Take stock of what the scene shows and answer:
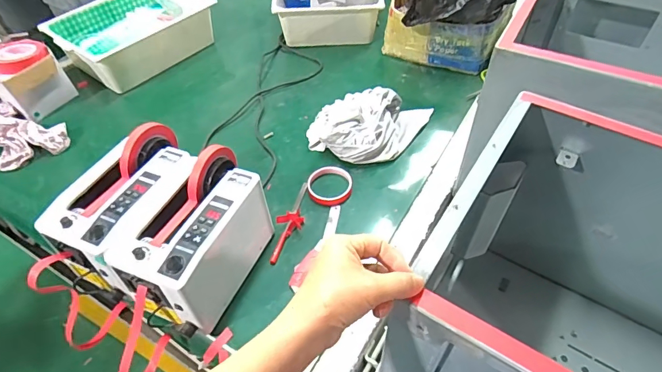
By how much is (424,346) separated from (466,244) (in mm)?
259

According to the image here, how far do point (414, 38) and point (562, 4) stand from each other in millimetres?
344

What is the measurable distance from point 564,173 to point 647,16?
402 millimetres

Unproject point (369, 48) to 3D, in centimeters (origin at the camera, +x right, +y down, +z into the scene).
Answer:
(10.4, -37.5, 114.4)

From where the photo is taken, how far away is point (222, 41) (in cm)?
119.4

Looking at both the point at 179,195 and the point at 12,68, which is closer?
the point at 179,195

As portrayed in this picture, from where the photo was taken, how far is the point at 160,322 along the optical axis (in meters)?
0.616

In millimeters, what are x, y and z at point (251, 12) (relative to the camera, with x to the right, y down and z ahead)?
(-269, -587, 1417)

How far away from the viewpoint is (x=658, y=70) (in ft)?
2.375

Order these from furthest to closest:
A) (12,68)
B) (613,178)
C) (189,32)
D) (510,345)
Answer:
(189,32) > (12,68) > (613,178) > (510,345)

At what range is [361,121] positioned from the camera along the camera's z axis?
84.8 centimetres

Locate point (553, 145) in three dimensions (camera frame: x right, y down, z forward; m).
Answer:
(0.270, -0.049, 0.510)

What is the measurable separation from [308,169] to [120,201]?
354 millimetres

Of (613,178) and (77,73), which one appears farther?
(77,73)

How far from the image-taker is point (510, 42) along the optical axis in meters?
0.553

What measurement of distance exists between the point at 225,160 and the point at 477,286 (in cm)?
44.5

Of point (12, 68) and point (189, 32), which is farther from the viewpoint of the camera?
point (189, 32)

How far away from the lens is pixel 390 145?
841mm

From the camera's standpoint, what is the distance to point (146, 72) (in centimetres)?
107.2

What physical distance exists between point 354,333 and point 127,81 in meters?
0.836

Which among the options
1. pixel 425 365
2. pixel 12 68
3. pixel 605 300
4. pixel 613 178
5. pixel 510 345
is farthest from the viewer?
pixel 12 68

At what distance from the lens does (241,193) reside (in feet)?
2.046

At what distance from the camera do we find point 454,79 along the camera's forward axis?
40.79 inches
